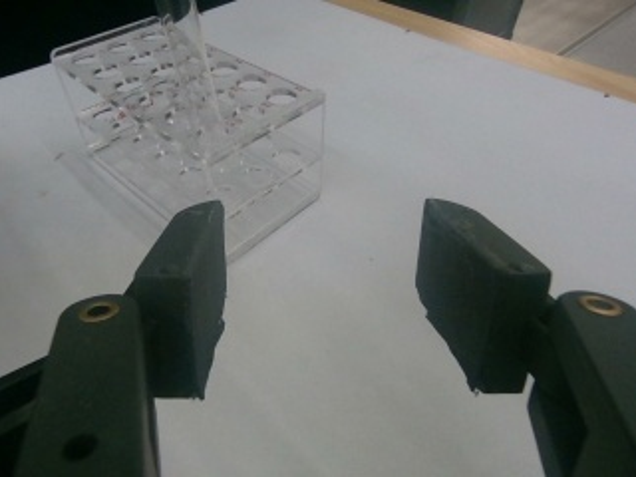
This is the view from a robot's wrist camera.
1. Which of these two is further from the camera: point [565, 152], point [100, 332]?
Point [565, 152]
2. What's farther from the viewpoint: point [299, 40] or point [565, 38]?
Point [565, 38]
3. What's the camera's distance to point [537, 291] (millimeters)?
About 76 millimeters
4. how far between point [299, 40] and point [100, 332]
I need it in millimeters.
About 434 millimeters
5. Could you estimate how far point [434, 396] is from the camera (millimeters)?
About 191 millimeters
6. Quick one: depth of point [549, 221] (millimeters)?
About 270 millimeters
